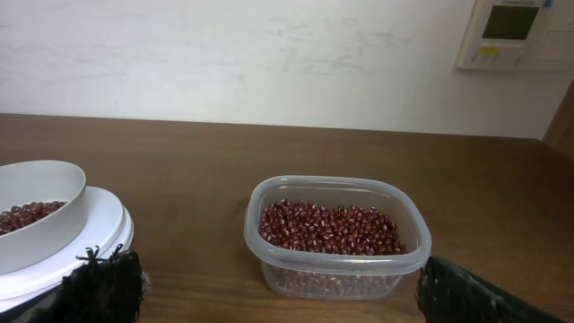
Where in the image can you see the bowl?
(37, 215)

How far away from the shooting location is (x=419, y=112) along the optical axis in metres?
0.60

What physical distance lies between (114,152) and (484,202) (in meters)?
0.59

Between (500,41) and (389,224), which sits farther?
(500,41)

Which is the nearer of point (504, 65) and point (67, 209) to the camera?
point (67, 209)

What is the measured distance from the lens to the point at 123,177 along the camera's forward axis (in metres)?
0.43

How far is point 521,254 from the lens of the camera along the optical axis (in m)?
0.33

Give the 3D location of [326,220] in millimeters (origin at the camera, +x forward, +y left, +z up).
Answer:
(305, -44, -62)

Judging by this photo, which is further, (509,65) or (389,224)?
(509,65)

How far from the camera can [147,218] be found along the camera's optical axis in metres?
0.36

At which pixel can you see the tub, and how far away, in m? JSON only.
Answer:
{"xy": [336, 260], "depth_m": 0.220}

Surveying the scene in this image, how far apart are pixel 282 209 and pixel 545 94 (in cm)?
62.1

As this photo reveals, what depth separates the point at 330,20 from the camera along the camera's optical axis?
52.3 cm

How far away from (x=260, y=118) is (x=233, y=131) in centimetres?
6.6

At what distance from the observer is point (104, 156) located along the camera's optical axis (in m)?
0.48

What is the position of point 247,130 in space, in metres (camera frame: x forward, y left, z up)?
(0.594, 0.076, 0.062)

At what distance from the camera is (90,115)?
0.62 metres

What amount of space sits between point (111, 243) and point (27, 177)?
0.377ft

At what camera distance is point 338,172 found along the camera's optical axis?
0.47 m
